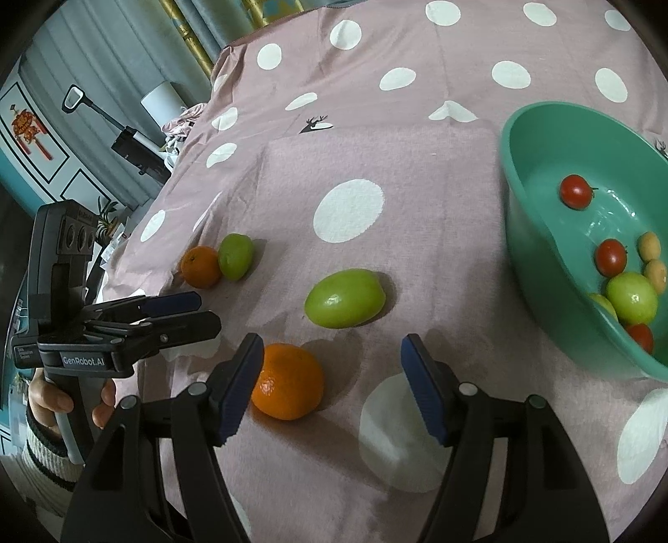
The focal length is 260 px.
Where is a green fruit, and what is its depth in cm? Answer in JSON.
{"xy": [344, 303], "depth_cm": 14.8}
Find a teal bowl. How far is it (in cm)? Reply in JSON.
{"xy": [537, 197], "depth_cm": 15.4}
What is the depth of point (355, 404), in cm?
13.7
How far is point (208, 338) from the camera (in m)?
0.144
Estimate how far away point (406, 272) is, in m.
0.169
